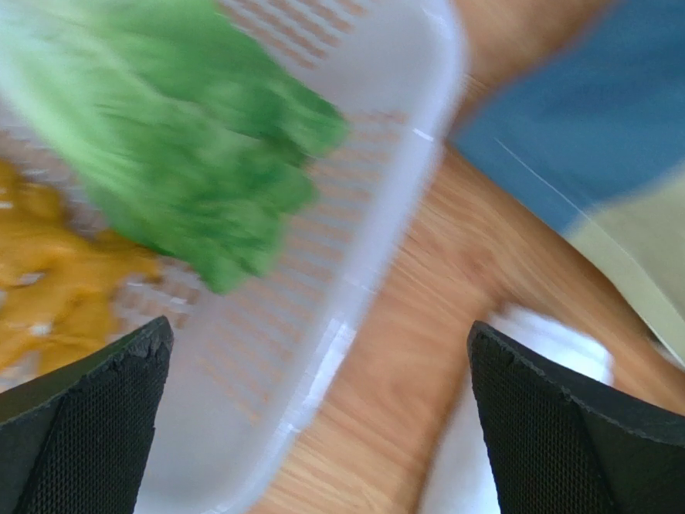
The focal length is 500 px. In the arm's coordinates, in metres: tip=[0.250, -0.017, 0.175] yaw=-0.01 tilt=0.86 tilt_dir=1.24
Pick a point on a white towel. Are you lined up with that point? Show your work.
White towel: at (460, 511)
Going straight down, the gripper lands at: (225, 277)
Offset right in the image: about 0.144 m
Offset up in the image: about -0.151 m
Image right, in the arm's axes = (cos(yaw), sin(yaw)) = (cos(-0.01), sin(-0.01)) = (1.000, -0.010)
Image up, in the arm's axes = (-sin(yaw), cos(yaw)) = (0.010, 1.000)
Move = offset right * image right + offset up * image up = 0.144 * (1.000, -0.010) + (-0.151) * (0.010, 1.000) = (0.142, -0.152) m
Target = tip + move = (0.250, -0.017) + (0.142, -0.152) = (0.392, -0.169) m
Length of the move = sqrt(0.142^2 + (-0.152)^2) = 0.208 m
Lined up (within 0.02 m)? 0.208 >= 0.02, so no
